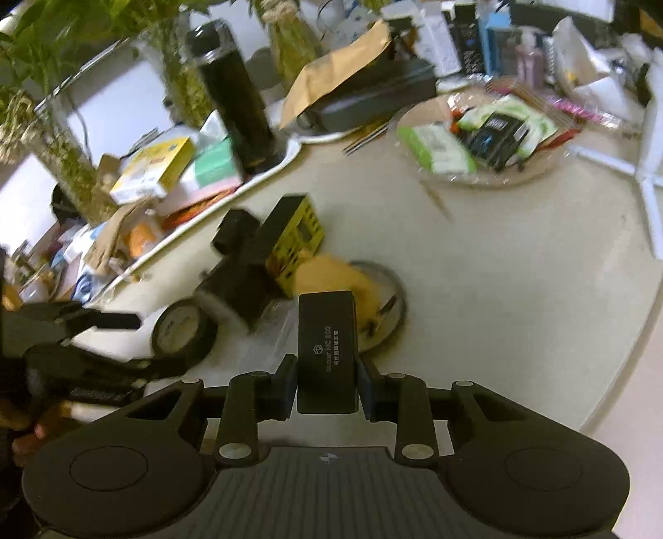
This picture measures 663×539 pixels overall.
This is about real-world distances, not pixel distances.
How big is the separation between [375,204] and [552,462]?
308mm

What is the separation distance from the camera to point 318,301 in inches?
5.25

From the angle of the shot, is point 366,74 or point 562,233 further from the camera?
point 366,74

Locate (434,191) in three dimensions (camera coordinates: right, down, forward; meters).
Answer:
(0.114, -0.104, 0.311)

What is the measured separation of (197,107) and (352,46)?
0.893ft

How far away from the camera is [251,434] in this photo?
6.3 cm

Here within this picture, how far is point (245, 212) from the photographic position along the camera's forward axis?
31.3 centimetres

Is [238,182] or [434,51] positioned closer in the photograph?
[238,182]

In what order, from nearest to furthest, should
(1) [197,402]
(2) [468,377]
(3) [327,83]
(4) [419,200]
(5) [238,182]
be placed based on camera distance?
(1) [197,402]
(2) [468,377]
(4) [419,200]
(3) [327,83]
(5) [238,182]

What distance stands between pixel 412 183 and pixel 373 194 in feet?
0.156

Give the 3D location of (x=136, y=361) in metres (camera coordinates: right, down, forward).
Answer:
(-0.137, 0.053, 0.187)

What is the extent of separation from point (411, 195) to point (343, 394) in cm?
26.2

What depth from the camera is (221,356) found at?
26.2 centimetres

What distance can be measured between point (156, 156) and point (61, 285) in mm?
605

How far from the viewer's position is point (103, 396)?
143 mm

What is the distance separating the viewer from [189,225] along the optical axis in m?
0.375

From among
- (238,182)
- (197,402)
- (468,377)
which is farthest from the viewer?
(238,182)

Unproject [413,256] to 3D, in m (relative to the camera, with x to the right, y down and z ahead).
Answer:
(0.076, -0.028, 0.269)

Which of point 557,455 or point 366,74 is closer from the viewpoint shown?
point 557,455

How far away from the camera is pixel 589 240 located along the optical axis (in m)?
0.220

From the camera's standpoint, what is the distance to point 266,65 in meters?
0.663

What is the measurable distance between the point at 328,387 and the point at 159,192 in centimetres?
35.9

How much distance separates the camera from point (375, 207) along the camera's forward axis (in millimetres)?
321
